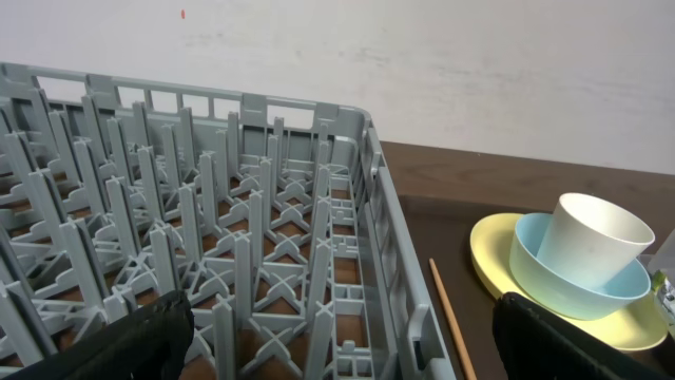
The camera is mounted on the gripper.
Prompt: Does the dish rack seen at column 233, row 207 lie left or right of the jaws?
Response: left

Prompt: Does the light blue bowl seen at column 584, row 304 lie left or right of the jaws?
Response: right

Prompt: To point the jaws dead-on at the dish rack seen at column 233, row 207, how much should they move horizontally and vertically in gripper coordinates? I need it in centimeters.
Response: left: 11; down: 10

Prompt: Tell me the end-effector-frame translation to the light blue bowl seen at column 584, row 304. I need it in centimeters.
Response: right: 21; down: 15; forward: 15

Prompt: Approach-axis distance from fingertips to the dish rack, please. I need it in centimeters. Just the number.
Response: 24

